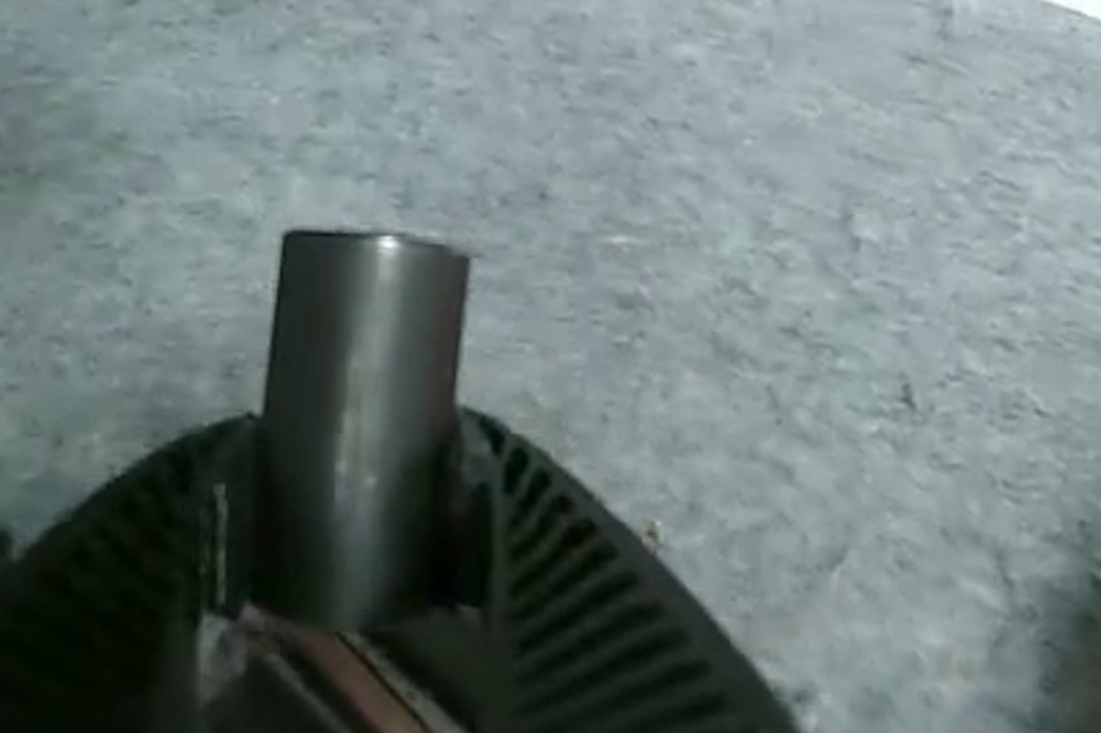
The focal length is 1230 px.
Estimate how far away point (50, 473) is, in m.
0.233
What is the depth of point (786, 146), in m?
0.335
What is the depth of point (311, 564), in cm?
11.9
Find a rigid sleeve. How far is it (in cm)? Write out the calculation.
Location: (361, 380)
Edges: (343, 628), (372, 231)
Size in pixels = √((372 − 343)² + (628 − 231)²) = 398 px
True size ≈ 3.8 cm
Distance = focal length × true size / size in pixels = 1230 × 3.8 / 398 = 11.7 cm
